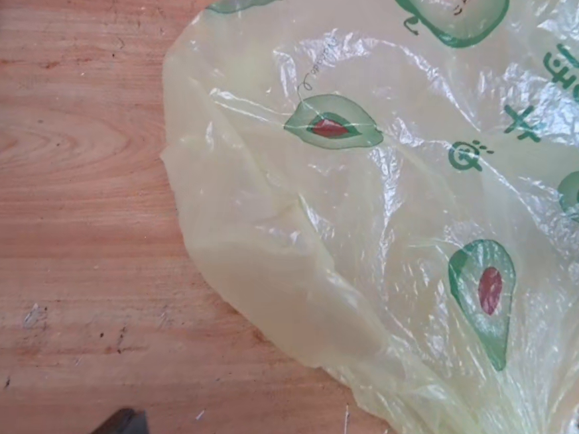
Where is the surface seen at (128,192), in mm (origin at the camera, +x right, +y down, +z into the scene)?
(-97, -16, 301)

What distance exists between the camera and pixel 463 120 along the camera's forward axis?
0.208 meters

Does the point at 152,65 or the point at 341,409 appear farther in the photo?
the point at 152,65

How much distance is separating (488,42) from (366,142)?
72 millimetres

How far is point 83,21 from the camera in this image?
37.0 cm

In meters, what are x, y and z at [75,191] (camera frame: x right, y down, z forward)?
(-0.128, -0.016, 0.302)

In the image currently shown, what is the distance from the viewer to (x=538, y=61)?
18.9 centimetres

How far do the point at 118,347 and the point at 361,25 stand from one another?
201 mm

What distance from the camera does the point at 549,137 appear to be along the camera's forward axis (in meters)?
0.199

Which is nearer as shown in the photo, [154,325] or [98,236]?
[154,325]

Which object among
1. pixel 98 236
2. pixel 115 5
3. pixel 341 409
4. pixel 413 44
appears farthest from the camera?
pixel 115 5

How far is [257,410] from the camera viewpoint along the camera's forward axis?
0.244 meters

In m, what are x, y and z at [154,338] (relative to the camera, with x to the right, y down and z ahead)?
(-0.069, 0.060, 0.261)

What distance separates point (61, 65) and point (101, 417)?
23.3 centimetres

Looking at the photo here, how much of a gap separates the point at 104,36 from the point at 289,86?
21.9 centimetres

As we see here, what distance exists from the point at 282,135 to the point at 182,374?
130 mm

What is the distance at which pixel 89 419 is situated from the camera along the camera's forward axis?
0.245m

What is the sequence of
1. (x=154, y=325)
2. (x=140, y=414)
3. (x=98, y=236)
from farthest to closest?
1. (x=98, y=236)
2. (x=154, y=325)
3. (x=140, y=414)

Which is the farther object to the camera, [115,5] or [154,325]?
[115,5]

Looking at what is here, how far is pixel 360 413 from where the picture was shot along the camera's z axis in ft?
0.788

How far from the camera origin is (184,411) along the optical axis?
9.64 inches

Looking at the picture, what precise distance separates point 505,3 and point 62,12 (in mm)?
338

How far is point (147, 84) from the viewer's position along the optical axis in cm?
34.1
